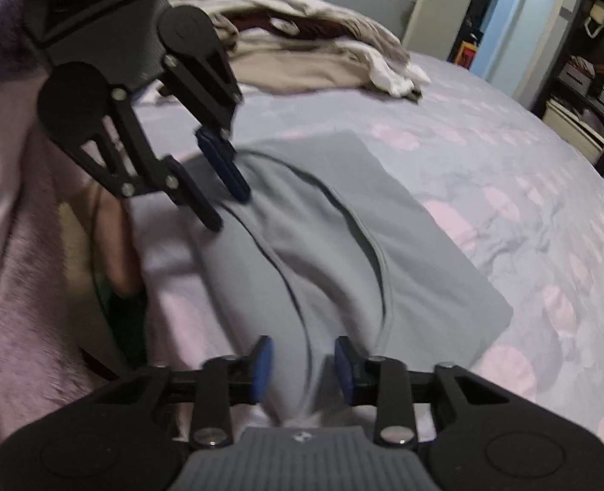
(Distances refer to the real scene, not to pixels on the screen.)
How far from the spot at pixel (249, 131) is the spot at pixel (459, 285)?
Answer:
11.3in
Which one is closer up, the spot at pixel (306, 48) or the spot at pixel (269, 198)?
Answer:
the spot at pixel (269, 198)
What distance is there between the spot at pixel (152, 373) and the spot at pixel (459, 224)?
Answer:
13.0in
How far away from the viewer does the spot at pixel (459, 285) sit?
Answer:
7.7in
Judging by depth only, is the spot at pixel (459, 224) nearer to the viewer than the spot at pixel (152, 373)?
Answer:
no
